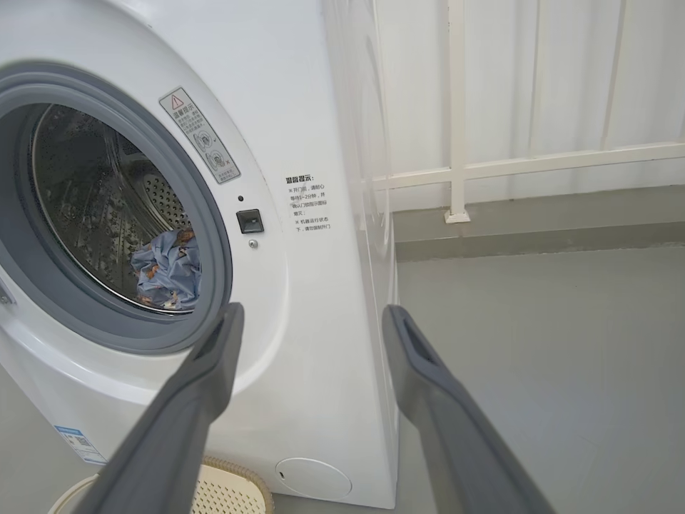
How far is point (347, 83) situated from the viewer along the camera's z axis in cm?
25.4

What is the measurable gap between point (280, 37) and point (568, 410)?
0.664m

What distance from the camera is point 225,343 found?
8.4 cm

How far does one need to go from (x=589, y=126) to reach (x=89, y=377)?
3.954 ft

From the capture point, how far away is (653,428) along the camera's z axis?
536mm

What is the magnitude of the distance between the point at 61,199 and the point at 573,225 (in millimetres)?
1123

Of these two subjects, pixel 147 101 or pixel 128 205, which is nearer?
pixel 147 101

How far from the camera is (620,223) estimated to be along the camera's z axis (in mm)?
940

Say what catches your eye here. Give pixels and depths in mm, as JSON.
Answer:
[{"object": "low grey kerb", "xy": [559, 220], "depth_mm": 994}, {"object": "white railing", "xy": [559, 161], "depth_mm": 951}, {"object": "pale ribbed wall", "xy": [631, 72], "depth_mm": 870}]

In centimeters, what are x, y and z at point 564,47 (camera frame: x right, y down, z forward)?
(52.9, -49.9, 86.2)

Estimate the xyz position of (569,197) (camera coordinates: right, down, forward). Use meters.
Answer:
(0.669, -0.176, 1.090)

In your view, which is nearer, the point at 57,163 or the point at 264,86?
the point at 264,86

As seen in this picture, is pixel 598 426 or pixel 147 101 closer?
pixel 147 101

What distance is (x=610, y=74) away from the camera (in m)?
0.878

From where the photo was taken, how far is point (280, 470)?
1.451ft

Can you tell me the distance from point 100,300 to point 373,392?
38.5 centimetres

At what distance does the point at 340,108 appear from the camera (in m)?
0.241

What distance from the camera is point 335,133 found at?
242 millimetres
